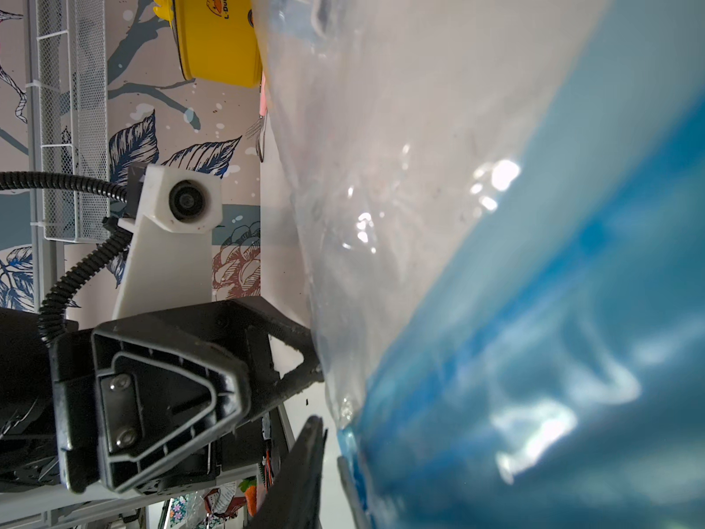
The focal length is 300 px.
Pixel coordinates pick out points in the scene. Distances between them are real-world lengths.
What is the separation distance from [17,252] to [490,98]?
0.804 m

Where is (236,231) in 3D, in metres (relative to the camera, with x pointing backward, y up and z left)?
(-0.682, 0.071, 0.263)

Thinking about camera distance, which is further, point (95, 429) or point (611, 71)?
point (95, 429)

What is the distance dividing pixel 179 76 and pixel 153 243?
629 millimetres

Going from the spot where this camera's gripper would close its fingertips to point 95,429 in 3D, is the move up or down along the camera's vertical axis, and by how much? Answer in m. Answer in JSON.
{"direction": "down", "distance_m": 0.019}

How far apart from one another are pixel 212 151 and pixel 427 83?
27.32 inches

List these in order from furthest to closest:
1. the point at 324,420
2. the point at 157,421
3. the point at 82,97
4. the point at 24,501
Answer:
the point at 82,97 → the point at 24,501 → the point at 324,420 → the point at 157,421

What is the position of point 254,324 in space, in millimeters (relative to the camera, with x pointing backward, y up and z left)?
(-170, -31, 55)

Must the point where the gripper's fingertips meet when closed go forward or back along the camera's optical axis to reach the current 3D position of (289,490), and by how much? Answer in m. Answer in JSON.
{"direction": "back", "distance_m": 0.030}

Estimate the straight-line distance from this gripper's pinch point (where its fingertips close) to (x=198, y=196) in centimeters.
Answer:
14.4

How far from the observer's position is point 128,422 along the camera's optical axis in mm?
129

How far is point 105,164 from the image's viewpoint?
0.536 metres

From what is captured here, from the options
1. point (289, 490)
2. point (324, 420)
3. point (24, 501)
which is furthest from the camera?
point (24, 501)

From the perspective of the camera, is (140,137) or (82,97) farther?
(140,137)

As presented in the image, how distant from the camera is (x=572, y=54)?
0.140 feet

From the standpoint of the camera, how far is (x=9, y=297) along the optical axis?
1.820 feet

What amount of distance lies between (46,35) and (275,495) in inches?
29.62

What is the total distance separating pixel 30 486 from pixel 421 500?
29.9 centimetres

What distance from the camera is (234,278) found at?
0.690m

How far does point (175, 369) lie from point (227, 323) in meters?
0.064

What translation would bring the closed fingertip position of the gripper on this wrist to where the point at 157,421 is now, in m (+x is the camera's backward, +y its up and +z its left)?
(-0.037, -0.014, 0.089)

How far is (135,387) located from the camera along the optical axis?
0.425 ft

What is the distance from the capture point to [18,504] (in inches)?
8.82

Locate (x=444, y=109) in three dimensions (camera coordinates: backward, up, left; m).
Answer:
(-0.061, 0.030, -0.019)

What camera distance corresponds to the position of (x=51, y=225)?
517mm

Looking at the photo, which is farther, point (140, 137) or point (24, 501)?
point (140, 137)

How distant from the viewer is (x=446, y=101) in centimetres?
6.1
